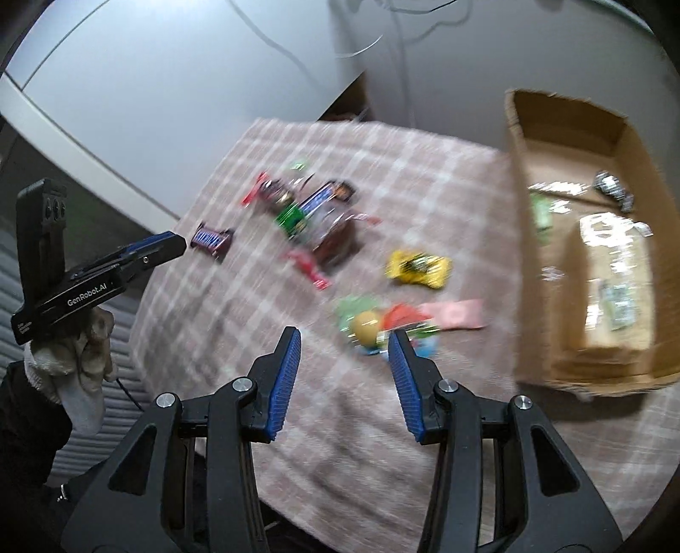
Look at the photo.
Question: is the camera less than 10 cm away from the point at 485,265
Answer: nope

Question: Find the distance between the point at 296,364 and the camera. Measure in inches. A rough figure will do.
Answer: 4 in

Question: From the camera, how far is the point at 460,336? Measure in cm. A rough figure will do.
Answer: 18 cm

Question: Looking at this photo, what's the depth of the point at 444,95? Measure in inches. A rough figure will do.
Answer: 21 in

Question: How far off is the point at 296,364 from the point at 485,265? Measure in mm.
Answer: 163 mm

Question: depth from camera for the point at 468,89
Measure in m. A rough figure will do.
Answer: 0.48 m

